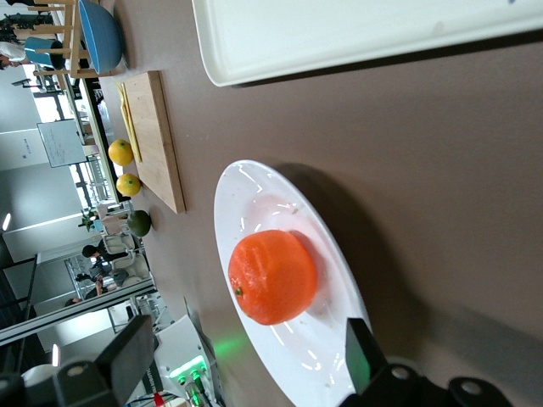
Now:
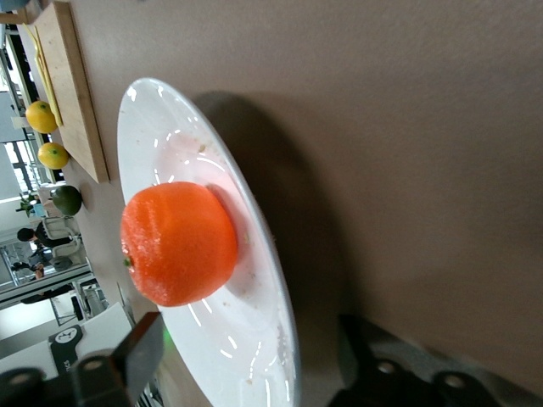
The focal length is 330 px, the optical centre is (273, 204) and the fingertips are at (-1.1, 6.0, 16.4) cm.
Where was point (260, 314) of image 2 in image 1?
[335, 332]
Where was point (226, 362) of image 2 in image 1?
[307, 371]
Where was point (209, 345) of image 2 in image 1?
[290, 356]
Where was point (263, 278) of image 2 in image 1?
[338, 304]
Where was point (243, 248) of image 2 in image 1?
[322, 281]
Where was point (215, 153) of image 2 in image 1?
[304, 212]
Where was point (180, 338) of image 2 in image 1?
[262, 350]
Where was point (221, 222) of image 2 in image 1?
[306, 262]
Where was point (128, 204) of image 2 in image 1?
[237, 249]
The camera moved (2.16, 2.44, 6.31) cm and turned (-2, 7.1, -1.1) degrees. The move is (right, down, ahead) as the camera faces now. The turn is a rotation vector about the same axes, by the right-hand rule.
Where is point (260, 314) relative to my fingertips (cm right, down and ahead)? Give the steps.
Match in image 1: (335, 332)
Lens distortion: small
Corrected for the turn = (335, 332) rotated by (2, -7.1, 1.1) degrees = (291, 318)
Shift in x = 291 - 260 = 31 px
Pixels from centre = 291 - 273 = 18 px
Depth = (focal length * move right - pixels from centre * move ahead) / shift = (330 * 2.16 - 18 * 6.31) / 31 = (712.8 - 113.58) / 31 = 599.22 / 31 = 19.3 cm
Right of the camera = (x - centre x) * depth / focal length = (260 - 273) * 19.3 / 330 = -0.8 cm
Down from the camera = (y - centre y) * depth / focal length = (314 - 204) * 19.3 / 330 = 6.4 cm
Offset = (right, down, depth) - fingertips = (-0.8, 6.4, 19.3) - (-1.1, 6.0, 16.4) = (0.3, 0.4, 2.9) cm
Is that point where the fingertips would close? no
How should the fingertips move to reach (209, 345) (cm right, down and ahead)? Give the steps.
Match in image 1: (290, 356)
Lens distortion: small
Corrected for the turn = (290, 356) rotated by (2, -7.1, 1.1) degrees = (246, 342)
Shift in x = 246 - 209 = 37 px
Pixels from centre = 246 - 273 = -27 px
Depth = (focal length * move right - pixels from centre * move ahead) / shift = (330 * 2.16 - (-27) * 6.31) / 37 = (712.8 - (-170.37)) / 37 = 883.17 / 37 = 23.9 cm
Right of the camera = (x - centre x) * depth / focal length = (209 - 273) * 23.9 / 330 = -4.6 cm
Down from the camera = (y - centre y) * depth / focal length = (345 - 204) * 23.9 / 330 = 10.2 cm
Offset = (right, down, depth) - fingertips = (-4.6, 10.2, 23.9) - (-1.1, 6.0, 16.4) = (-3.5, 4.2, 7.5) cm
Is that point where the fingertips would close? no
